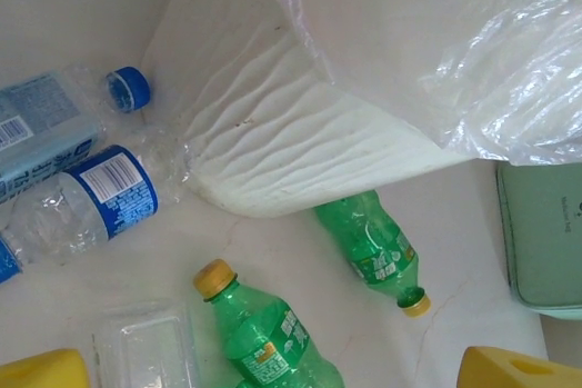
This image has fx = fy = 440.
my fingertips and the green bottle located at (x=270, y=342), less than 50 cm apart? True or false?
true
